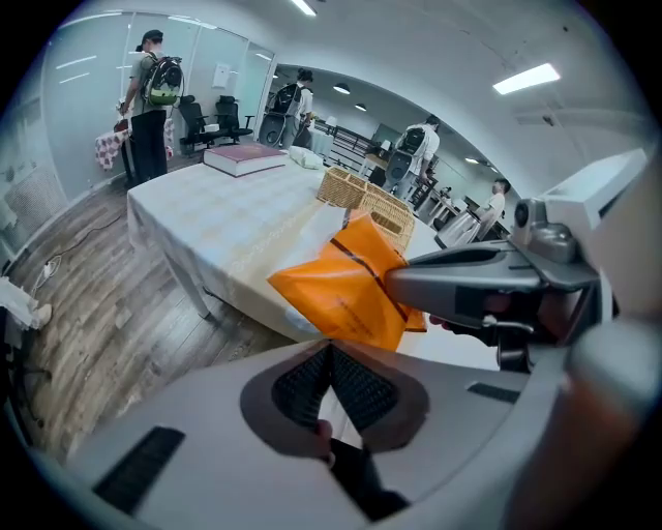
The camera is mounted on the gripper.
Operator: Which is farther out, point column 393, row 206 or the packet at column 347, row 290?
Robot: Point column 393, row 206
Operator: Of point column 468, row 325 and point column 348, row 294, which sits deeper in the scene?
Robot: Point column 348, row 294
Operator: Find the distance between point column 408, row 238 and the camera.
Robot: 425 mm
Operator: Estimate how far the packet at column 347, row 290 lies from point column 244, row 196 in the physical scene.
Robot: 373 mm
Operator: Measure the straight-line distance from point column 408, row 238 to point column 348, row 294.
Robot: 388 mm
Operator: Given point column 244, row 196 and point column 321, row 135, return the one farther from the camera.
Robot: Point column 321, row 135
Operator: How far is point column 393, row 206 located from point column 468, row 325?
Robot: 416 mm
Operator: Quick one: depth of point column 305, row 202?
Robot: 429 mm
